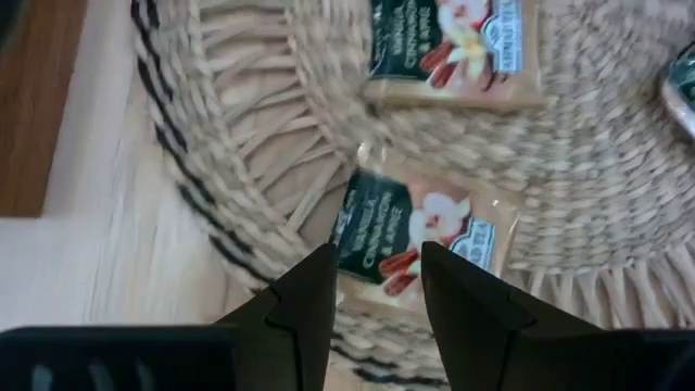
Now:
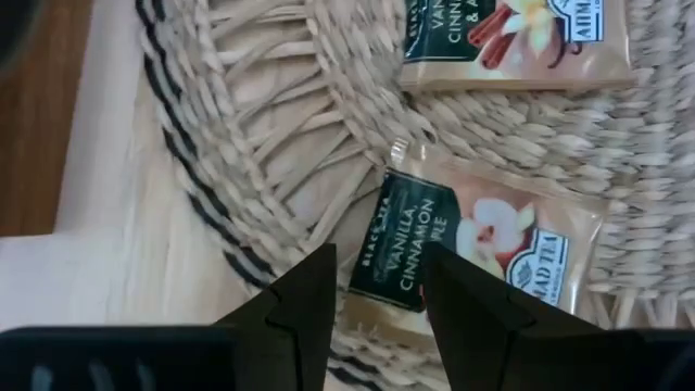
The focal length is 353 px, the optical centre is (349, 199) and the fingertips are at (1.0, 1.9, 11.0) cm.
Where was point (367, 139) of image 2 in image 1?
[337, 141]
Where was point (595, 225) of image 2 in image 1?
[515, 216]
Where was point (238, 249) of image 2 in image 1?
[223, 233]
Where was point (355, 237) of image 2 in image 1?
[326, 222]
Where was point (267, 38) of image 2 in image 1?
[252, 51]
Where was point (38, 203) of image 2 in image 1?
[30, 188]
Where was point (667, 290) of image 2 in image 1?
[566, 267]
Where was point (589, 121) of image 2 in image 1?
[512, 134]
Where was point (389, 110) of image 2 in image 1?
[355, 118]
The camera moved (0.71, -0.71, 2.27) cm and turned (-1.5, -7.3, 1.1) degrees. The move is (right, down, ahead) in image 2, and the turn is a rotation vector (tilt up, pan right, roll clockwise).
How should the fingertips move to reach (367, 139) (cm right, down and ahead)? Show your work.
In image 1: (337, 141)
Lens distortion: small
Corrected for the turn = (337, 141) rotated by (1.5, 7.3, -1.1) degrees = (381, 131)
Parallax in x = 381 - 367 = 14 px
Pixels from centre = 381 - 349 = 32 px
Depth = (focal length × move right - pixels from centre × move ahead) / parallax = (353 × 0.71 - 32 × 2.27) / 14 = (250.63 - 72.64) / 14 = 177.99 / 14 = 12.7 cm
Right of the camera = (x - centre x) × depth / focal length = (367 - 349) × 12.7 / 353 = 0.6 cm
Down from the camera = (y - centre y) × depth / focal length = (139 - 199) × 12.7 / 353 = -2.2 cm
Offset = (right, down, depth) - fingertips = (0.6, -2.2, 12.7) - (1.0, 1.9, 11.0) = (-0.4, -4.1, 1.7) cm
Would the fingertips close on that exact spot? no
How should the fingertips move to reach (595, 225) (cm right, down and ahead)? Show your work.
In image 1: (515, 216)
Lens distortion: small
Corrected for the turn = (515, 216) rotated by (1.5, 7.3, -1.1) degrees = (574, 204)
Parallax in x = 574 - 595 = -21 px
Pixels from centre = 574 - 349 = 225 px
Depth = (focal length × move right - pixels from centre × move ahead) / parallax = (353 × 0.71 - 225 × 2.27) / (-21) = (250.63 - 510.75) / (-21) = -260.12 / (-21) = 12.4 cm
Right of the camera = (x - centre x) × depth / focal length = (595 - 349) × 12.4 / 353 = 8.6 cm
Down from the camera = (y - centre y) × depth / focal length = (225 - 199) × 12.4 / 353 = 0.9 cm
Offset = (right, down, depth) - fingertips = (8.6, 0.9, 12.4) - (1.0, 1.9, 11.0) = (7.6, -1.0, 1.4) cm
Would the fingertips close on that exact spot? no
